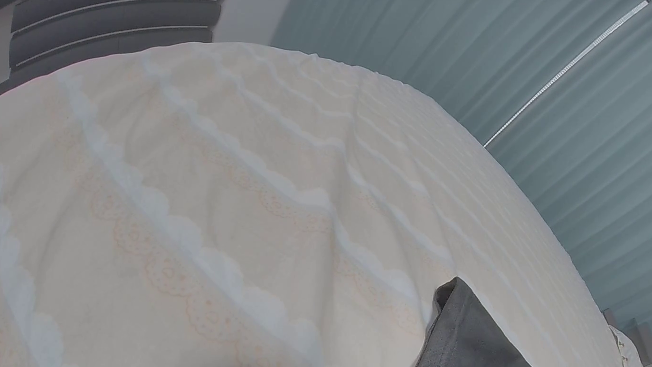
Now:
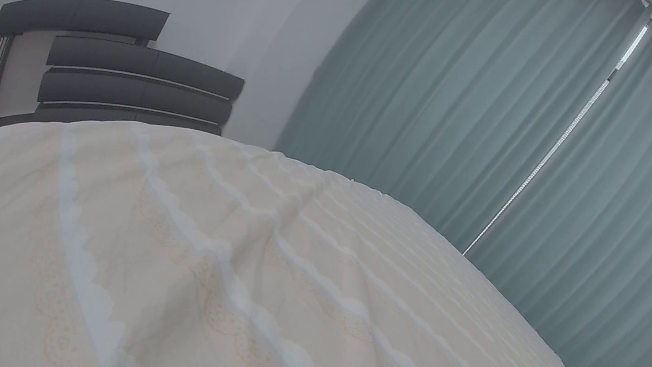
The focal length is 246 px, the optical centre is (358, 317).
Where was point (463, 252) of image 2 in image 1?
[483, 145]
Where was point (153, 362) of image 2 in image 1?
[337, 214]
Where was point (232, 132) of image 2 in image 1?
[224, 31]
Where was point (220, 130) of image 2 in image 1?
[210, 33]
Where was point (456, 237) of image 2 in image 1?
[477, 130]
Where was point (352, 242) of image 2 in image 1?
[401, 138]
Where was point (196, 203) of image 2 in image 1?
[290, 111]
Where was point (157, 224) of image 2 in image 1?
[278, 130]
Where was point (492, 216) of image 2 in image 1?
[514, 111]
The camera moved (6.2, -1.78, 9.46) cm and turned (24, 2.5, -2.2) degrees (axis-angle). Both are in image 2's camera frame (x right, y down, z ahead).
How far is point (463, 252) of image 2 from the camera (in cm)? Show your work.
Match in image 1: (483, 145)
Lens distortion: too large to triangulate
Estimated depth ≈ 130.0 cm
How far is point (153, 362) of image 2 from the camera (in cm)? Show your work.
Match in image 1: (337, 214)
Lens distortion: too large to triangulate
Estimated depth ≈ 8.1 cm
